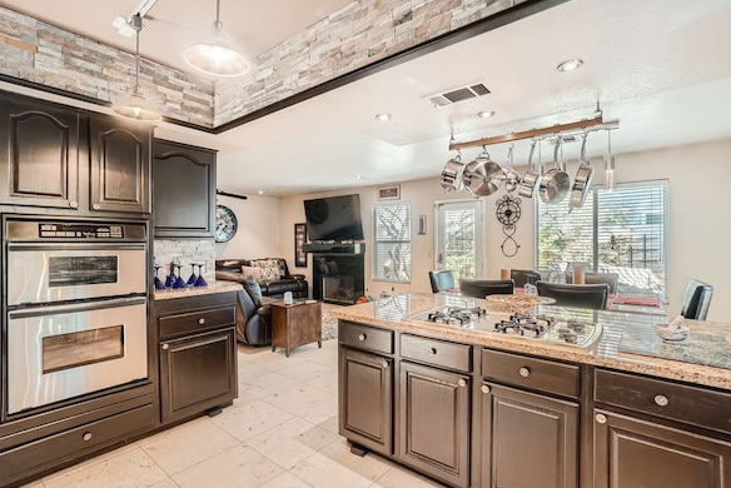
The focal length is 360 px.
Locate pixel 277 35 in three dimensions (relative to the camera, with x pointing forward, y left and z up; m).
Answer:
(2.26, 0.56, 1.32)

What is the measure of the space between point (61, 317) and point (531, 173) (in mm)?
3279

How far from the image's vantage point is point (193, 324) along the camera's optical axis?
9.16ft

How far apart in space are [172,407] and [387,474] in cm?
165

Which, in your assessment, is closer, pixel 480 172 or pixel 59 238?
pixel 59 238

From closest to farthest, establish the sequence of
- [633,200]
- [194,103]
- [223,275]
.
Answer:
[194,103], [633,200], [223,275]

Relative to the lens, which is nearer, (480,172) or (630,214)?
(480,172)

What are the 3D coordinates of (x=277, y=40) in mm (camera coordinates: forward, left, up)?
(2317, 573, 1322)

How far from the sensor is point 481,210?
236 inches

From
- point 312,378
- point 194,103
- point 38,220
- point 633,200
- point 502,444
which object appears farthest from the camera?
point 633,200

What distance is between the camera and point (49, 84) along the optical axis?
2117 millimetres

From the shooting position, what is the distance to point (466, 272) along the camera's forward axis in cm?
618

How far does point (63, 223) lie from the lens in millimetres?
2237

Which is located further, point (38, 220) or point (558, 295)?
point (558, 295)

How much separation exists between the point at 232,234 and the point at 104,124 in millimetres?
6030

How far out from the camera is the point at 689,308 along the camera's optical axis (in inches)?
114

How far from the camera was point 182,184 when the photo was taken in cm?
298

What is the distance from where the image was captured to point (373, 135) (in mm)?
3113

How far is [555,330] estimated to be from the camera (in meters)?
1.85

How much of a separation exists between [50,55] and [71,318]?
1.58m

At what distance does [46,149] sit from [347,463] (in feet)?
8.74

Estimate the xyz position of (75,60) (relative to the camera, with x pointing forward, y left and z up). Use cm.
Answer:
(222, 178, 113)

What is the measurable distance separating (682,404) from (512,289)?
187cm
